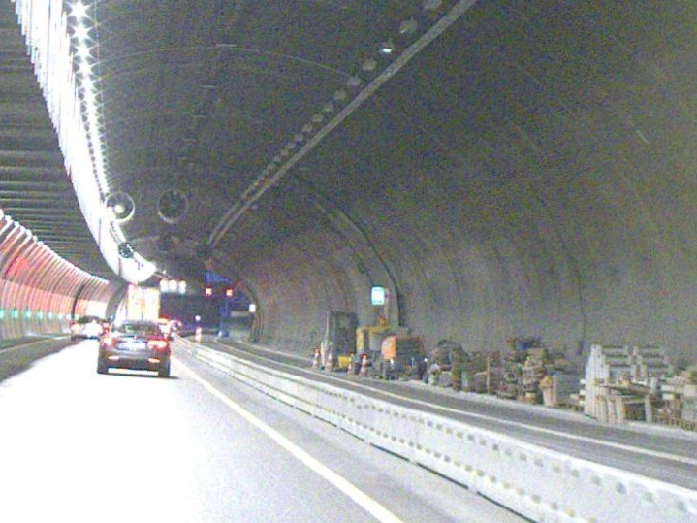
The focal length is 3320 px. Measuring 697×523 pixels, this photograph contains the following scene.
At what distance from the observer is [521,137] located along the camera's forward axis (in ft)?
254

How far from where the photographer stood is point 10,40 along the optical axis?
156ft

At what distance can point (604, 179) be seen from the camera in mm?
71257

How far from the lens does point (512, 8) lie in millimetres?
61238

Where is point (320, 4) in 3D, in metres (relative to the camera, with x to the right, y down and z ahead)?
(-0.60, -5.47, 71.48)

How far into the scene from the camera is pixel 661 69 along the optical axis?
184ft

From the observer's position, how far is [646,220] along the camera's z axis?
6869 centimetres

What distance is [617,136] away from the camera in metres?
65.6

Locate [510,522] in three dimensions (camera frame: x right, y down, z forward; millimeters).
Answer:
(1171, 1875, 24058)

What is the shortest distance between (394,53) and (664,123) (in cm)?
1610

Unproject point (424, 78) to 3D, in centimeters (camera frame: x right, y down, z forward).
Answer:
(179, -434, 7958)

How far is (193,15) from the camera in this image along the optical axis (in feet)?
246

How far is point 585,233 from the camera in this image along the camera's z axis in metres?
78.4
